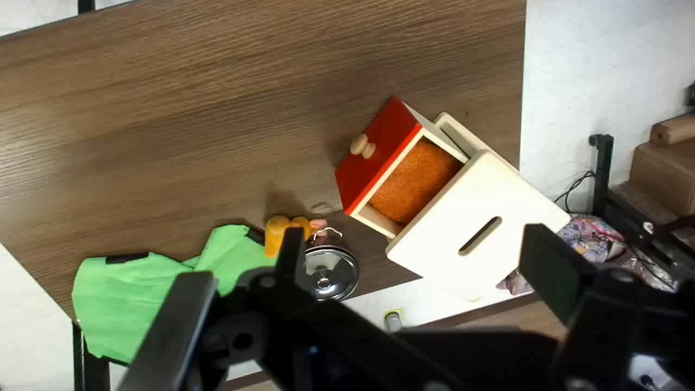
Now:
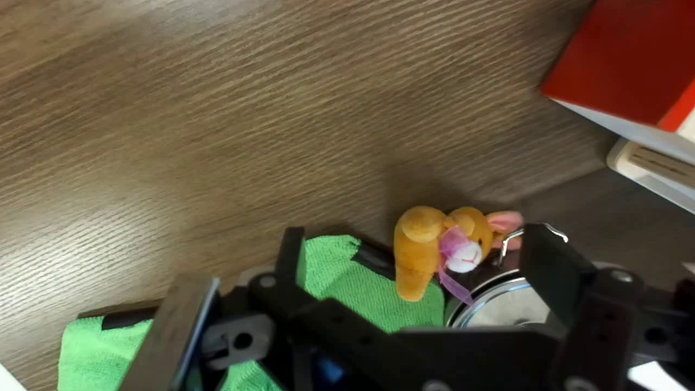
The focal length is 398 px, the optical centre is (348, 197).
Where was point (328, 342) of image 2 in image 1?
on the gripper
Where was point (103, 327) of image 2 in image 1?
[106, 262]
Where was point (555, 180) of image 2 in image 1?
hidden
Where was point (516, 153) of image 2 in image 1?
[325, 194]
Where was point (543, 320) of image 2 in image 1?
[332, 268]
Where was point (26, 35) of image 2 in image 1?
[85, 124]
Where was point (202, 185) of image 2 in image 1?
[170, 197]
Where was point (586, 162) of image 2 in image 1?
hidden
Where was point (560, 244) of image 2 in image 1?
on the gripper
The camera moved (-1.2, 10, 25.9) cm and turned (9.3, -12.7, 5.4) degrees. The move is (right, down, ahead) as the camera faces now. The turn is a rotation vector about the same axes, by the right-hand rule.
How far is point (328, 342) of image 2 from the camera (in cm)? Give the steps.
In image 1: it moves with the camera, so can't triangulate
Depth by eye ≈ 8.7 cm
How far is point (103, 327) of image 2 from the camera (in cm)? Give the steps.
In image 1: (106, 262)
Lens distortion: small
With the camera's turn undone = (106, 262) rotated by (-9.3, 12.7, -5.4) degrees = (216, 338)
Parallax in x = 216 - 103 = 113 px
Pixels from centre = 216 - 348 = -132 px
Depth = (focal length * move right - pixels from centre * move ahead) / parallax = (398 * (-1.2) - (-132) * 25.9) / 113 = (-477.6 - (-3418.8)) / 113 = 2941.2 / 113 = 26.0 cm
